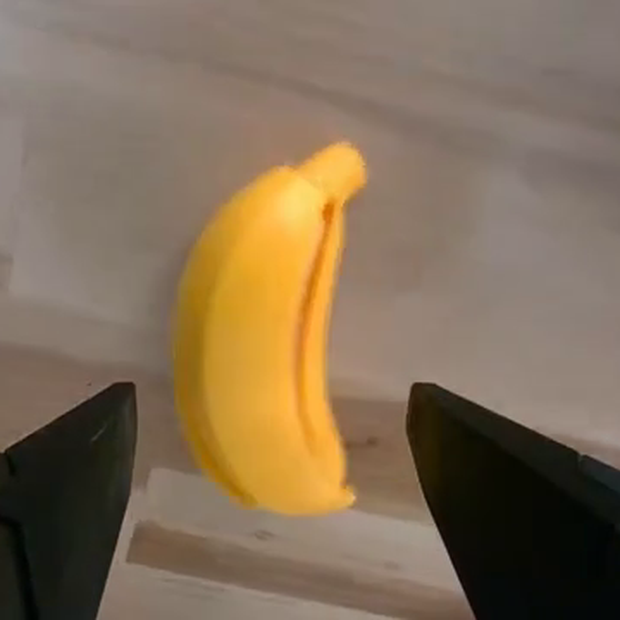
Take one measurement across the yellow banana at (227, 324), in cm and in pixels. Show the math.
Real span ≈ 3.4 cm
Opposite edges: (173, 323), (328, 328)
Span in the image = √((328 - 173)² + (328 - 323)²) = 155 px
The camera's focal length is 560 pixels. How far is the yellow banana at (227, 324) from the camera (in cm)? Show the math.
Depth = focal length · real span / span in the image = 560 · 3.4 / 155 = 12.3 cm
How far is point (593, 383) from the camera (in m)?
0.152
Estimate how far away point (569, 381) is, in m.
0.152
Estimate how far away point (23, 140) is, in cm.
12.7
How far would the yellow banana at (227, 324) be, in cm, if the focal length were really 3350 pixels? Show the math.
Depth = focal length · real span / span in the image = 3350 · 3.4 / 155 = 73.5 cm
